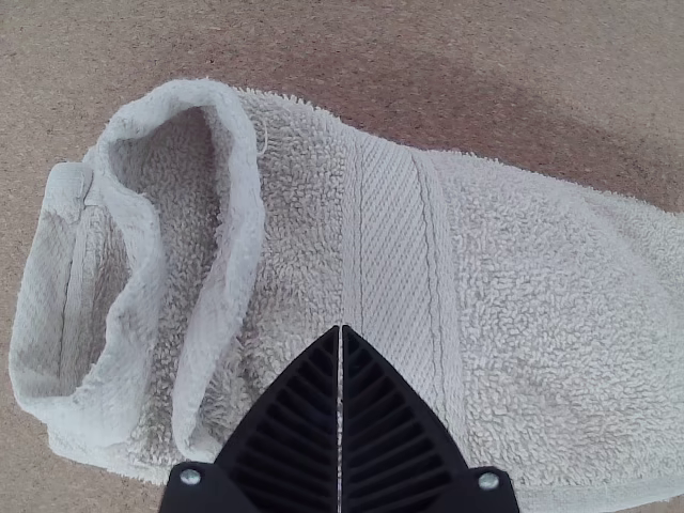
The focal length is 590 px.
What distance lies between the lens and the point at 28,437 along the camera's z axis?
168 millimetres

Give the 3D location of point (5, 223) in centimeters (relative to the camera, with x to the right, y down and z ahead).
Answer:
(-11.7, -1.5, 16.7)

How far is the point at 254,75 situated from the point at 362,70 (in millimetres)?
36

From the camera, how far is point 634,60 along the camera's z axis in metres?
0.202

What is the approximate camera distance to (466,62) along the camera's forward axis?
191 mm

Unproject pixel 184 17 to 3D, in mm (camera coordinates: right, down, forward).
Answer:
(-57, -86, 177)

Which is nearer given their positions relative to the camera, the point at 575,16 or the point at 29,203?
the point at 29,203

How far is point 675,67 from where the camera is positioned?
8.09 inches

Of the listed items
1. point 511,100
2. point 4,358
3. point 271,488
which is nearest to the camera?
point 271,488

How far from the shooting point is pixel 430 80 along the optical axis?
0.189 meters

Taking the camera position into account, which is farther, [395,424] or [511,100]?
[511,100]

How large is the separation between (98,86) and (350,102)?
86mm

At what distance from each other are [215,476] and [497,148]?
0.146m

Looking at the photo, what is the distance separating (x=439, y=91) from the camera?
7.45 inches

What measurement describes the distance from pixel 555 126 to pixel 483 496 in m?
0.149

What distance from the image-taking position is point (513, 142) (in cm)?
19.3

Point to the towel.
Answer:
(545,279)

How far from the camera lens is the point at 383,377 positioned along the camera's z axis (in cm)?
12.1
